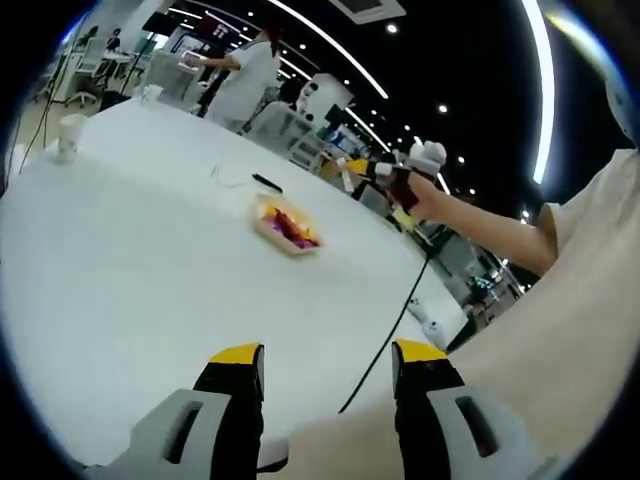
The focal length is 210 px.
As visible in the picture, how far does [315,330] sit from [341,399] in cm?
13.0

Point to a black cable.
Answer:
(390,335)

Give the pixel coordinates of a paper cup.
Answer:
[70,132]

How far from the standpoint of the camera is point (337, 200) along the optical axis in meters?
1.175

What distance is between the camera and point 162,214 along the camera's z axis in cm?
28.5

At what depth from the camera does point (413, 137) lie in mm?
4603

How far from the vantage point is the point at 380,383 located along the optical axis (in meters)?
0.334

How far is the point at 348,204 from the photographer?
4.182 ft

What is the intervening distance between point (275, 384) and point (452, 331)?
99.0cm

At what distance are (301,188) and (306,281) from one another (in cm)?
56.3

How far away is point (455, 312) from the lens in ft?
3.971

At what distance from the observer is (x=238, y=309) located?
0.908 feet

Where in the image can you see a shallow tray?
(287, 225)

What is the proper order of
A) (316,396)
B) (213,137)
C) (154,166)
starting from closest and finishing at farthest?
(316,396)
(154,166)
(213,137)

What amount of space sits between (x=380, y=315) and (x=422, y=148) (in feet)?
1.390

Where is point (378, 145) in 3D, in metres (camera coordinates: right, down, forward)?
(1.456, -2.673, 5.163)

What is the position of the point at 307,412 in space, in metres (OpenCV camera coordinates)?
(-0.022, 0.220, 0.213)

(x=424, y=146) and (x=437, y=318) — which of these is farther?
(x=437, y=318)

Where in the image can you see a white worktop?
[120,280]

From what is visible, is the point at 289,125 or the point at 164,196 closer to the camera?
the point at 164,196

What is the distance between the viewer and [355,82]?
4.251 metres
